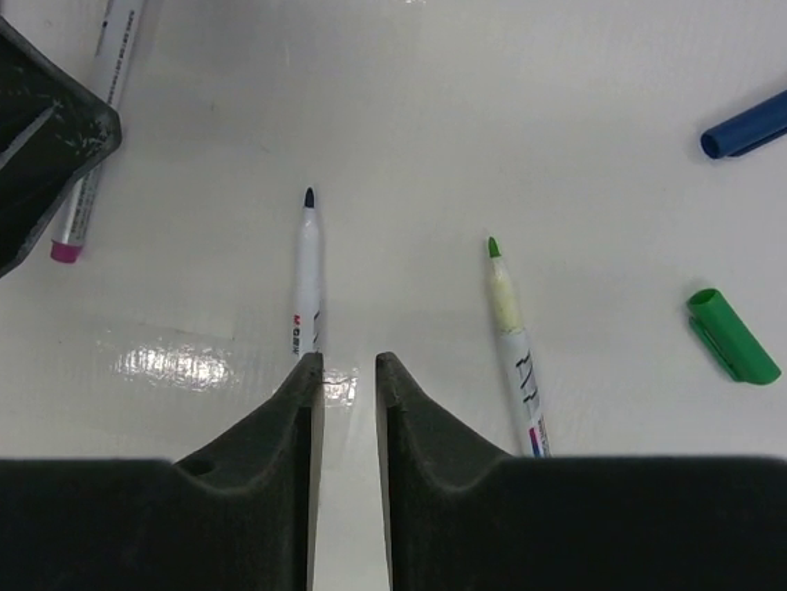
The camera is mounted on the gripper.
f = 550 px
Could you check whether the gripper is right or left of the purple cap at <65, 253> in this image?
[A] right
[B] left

[A]

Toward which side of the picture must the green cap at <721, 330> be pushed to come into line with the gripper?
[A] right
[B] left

[B]

